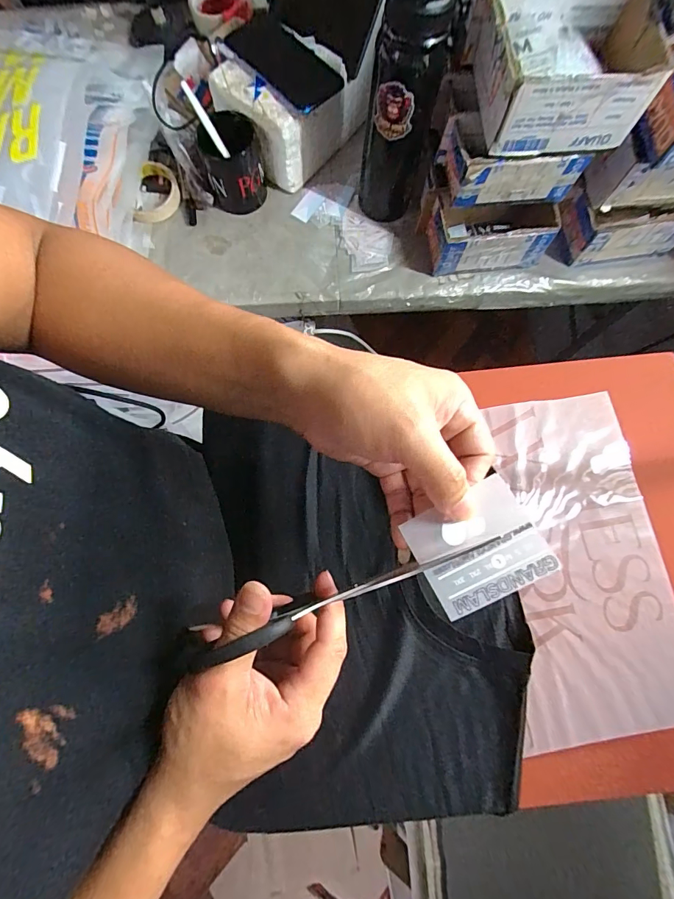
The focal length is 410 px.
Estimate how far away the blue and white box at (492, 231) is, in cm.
58.1
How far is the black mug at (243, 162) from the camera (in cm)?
59.6
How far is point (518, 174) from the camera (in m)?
0.475
